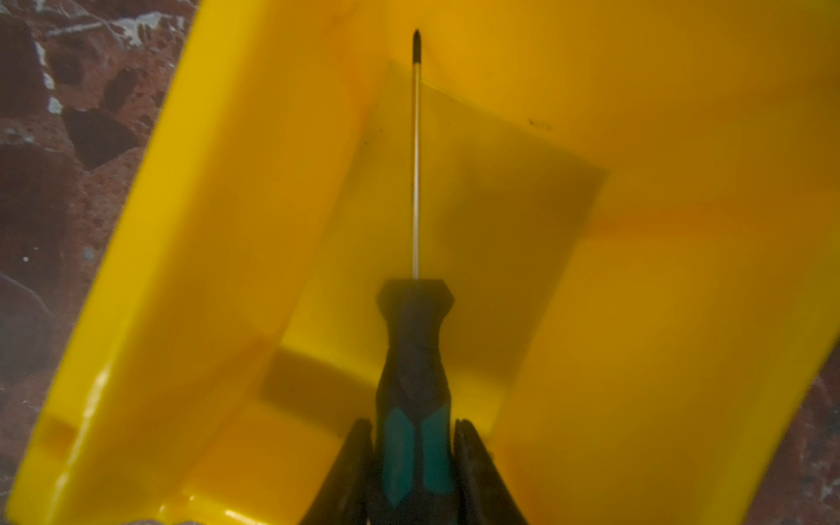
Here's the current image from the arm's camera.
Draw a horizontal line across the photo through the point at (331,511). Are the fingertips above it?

Yes.

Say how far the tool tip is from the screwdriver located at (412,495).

I estimate 2.4 centimeters.

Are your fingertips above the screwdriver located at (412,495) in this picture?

Yes.

